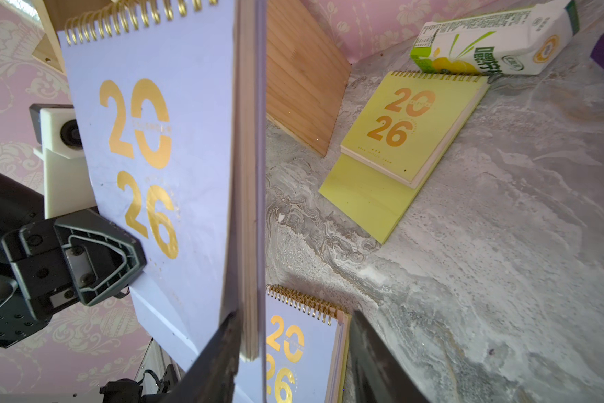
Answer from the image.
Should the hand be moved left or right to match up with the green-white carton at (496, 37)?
Right

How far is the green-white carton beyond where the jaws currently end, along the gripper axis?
21 centimeters

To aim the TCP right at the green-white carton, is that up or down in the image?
Up

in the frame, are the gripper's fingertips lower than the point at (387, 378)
No

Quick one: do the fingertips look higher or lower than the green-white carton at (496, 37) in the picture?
Lower

